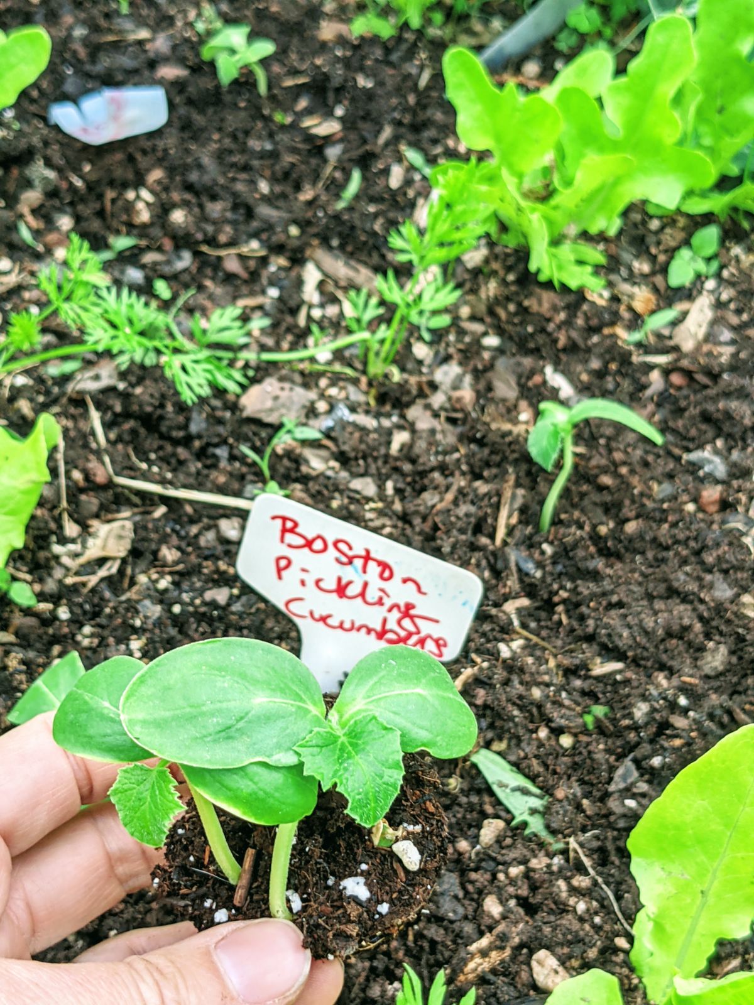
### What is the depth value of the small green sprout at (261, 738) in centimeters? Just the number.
25.1

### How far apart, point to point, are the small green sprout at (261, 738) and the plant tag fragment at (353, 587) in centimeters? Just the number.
7.4

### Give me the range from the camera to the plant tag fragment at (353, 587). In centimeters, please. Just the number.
31.9

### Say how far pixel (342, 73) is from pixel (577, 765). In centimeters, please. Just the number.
23.3

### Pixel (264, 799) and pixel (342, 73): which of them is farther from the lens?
pixel (342, 73)

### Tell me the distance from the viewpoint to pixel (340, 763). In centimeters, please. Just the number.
25.0

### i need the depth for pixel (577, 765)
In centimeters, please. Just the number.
32.8

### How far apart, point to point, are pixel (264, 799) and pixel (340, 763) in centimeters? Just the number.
1.6

